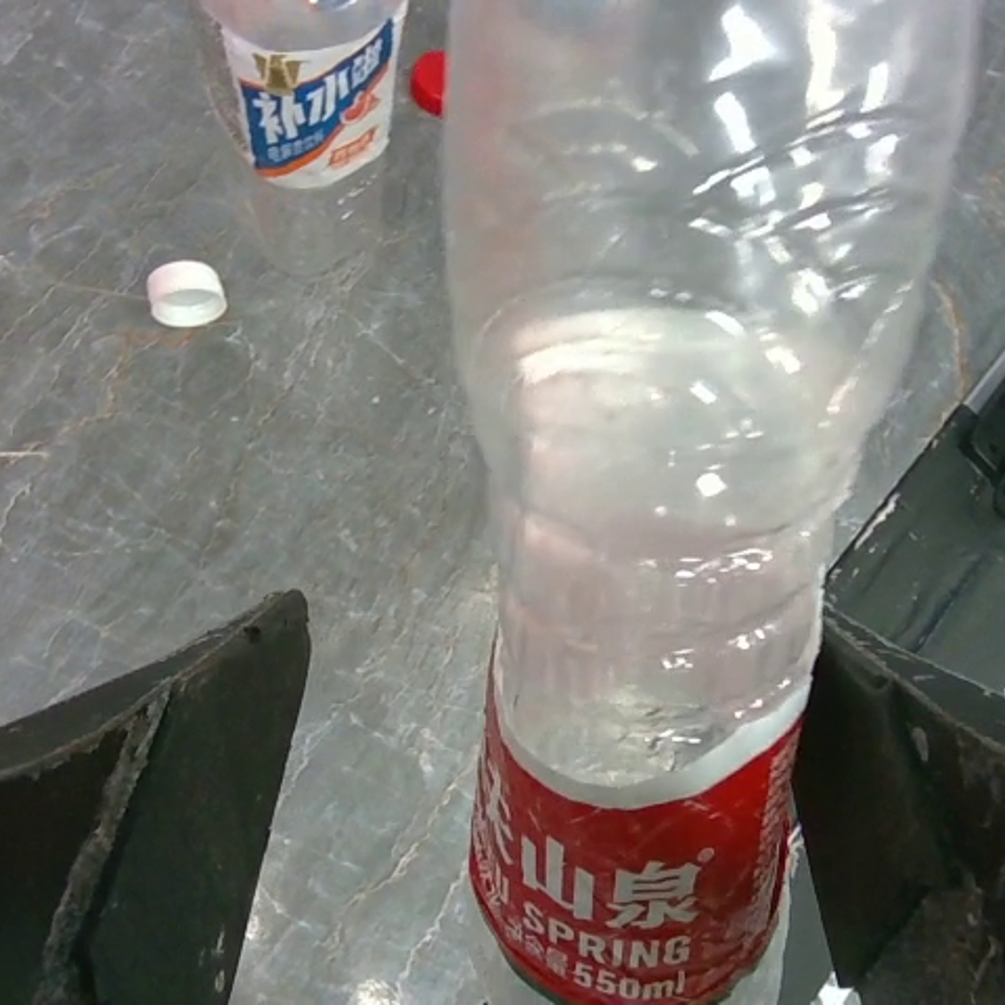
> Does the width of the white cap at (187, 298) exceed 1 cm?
Yes
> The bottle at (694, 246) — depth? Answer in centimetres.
8.0 cm
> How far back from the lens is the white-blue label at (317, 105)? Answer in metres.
0.272 m
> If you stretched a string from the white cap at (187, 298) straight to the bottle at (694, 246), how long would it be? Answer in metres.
0.322 m
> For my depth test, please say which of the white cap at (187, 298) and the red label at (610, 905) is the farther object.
The white cap
